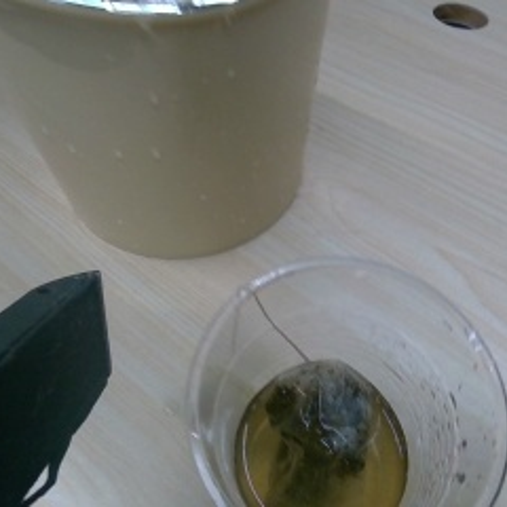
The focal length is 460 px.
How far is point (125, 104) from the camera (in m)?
0.153
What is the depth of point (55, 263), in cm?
22.8
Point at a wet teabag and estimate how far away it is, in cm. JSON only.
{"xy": [322, 404], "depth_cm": 15.2}
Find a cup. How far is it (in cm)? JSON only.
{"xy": [161, 87], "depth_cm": 14.6}
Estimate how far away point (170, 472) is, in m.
0.173
